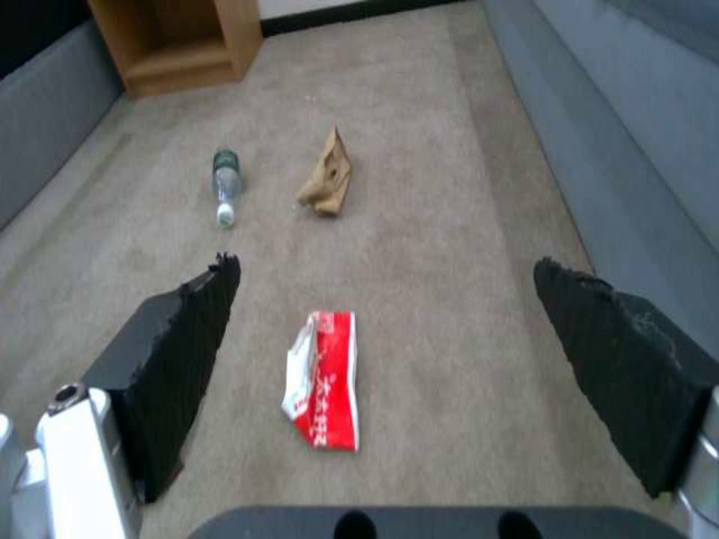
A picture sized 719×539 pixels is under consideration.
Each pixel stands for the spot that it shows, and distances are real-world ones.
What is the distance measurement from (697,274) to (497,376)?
0.218m

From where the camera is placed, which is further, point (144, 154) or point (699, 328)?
point (144, 154)

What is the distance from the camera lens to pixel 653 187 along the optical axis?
38.7cm

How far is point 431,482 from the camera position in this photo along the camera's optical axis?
0.415 meters

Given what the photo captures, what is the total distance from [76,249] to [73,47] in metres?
0.634

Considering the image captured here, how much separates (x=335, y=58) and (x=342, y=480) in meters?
1.045

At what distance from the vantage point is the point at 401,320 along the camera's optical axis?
21.72 inches

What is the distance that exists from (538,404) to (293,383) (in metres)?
0.315

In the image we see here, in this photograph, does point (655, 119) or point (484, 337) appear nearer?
point (655, 119)

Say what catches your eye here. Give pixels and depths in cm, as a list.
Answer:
- red-and-white wrapper (326, 378): 49.4 cm

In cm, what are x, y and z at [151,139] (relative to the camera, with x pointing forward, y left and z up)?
(105.5, 60.7, 29.1)

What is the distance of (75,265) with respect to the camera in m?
0.754

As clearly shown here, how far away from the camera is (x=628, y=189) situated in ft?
1.423

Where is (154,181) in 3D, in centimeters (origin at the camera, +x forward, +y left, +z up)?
(90.8, 51.5, 17.2)

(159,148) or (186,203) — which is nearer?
(186,203)

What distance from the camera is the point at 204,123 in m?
1.062

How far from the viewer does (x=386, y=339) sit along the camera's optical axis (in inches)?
21.11

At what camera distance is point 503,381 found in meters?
0.471
